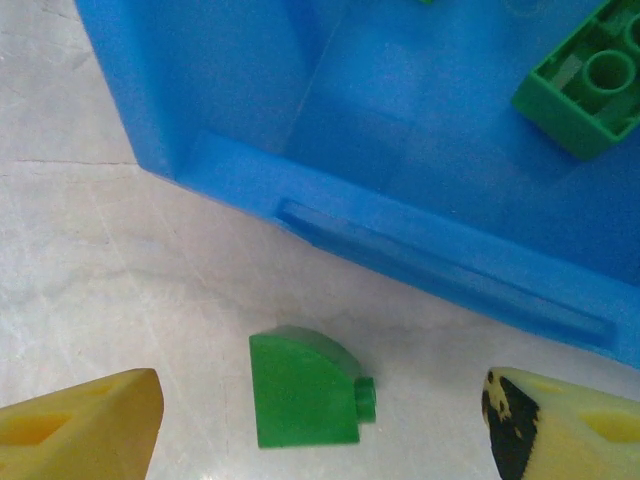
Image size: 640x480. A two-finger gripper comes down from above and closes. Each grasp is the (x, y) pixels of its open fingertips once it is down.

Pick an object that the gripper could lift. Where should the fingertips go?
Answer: [[245, 310], [396, 431]]

